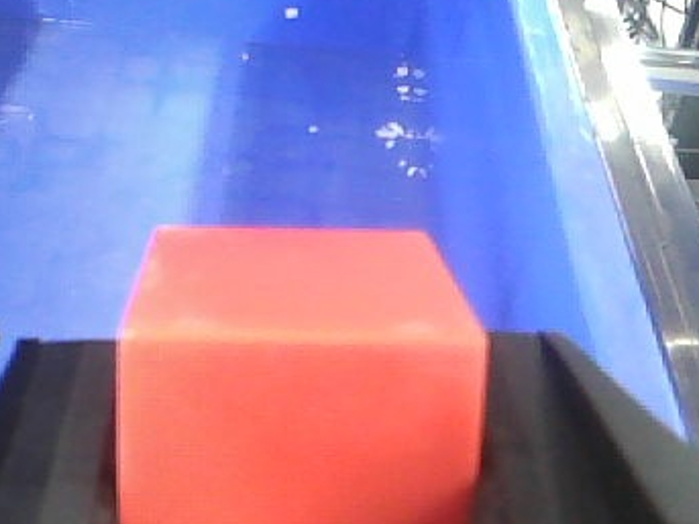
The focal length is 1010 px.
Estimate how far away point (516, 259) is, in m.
0.360
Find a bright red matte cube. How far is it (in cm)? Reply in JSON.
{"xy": [302, 368], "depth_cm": 9.0}
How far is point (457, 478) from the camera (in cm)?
9.4
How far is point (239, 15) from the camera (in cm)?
65.0
